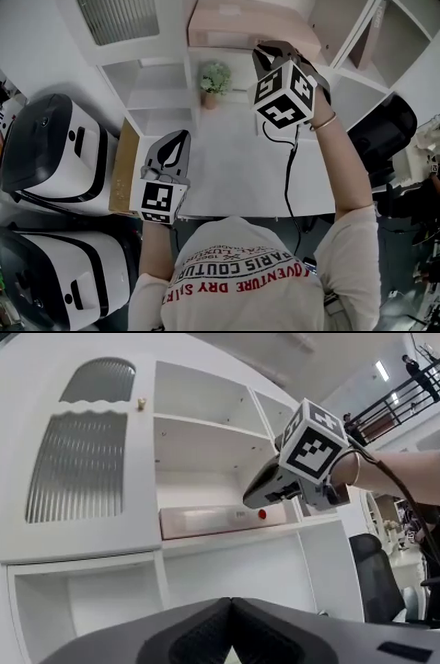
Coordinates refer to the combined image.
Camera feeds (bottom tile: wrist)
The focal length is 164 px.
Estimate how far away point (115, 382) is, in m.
0.287
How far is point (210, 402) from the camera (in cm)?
61.6
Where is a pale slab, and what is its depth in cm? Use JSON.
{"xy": [213, 522], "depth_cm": 31.9}
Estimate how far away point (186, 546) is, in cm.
29.0
